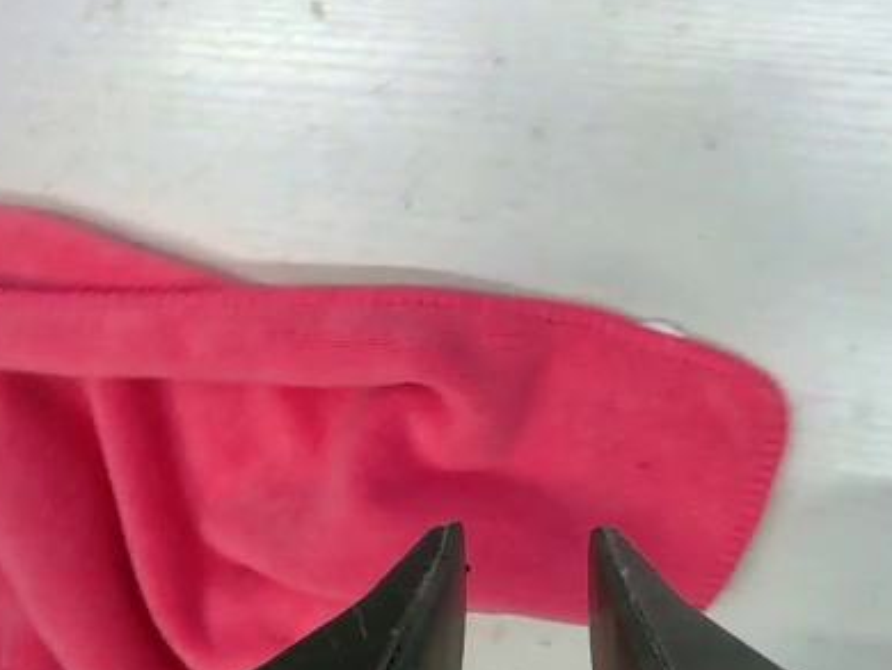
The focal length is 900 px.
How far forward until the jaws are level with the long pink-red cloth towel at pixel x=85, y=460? 10.1 cm
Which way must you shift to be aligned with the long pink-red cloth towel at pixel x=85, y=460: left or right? Left
